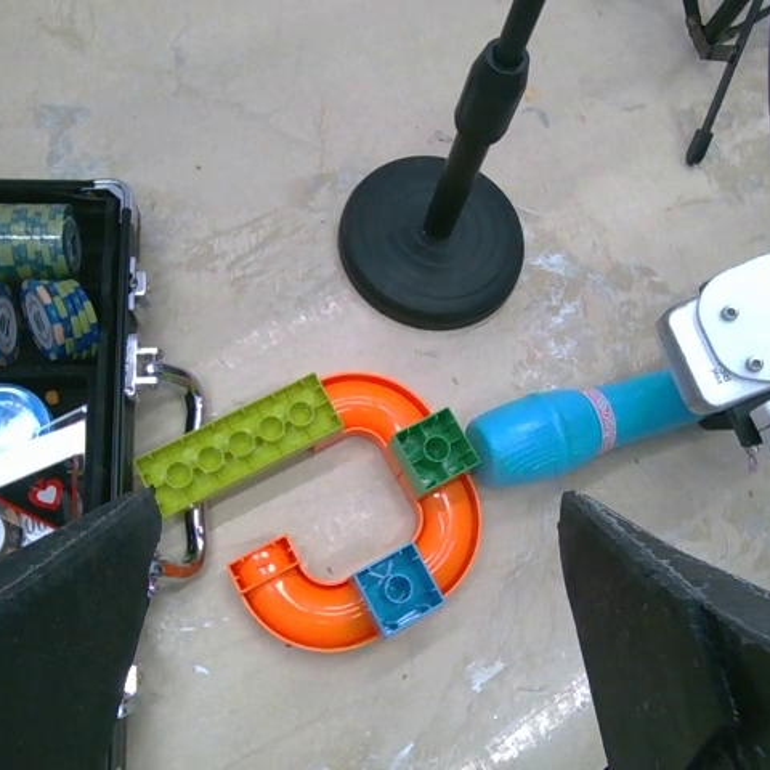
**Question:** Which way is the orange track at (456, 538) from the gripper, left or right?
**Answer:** right

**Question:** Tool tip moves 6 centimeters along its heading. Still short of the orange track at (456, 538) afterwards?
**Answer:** yes

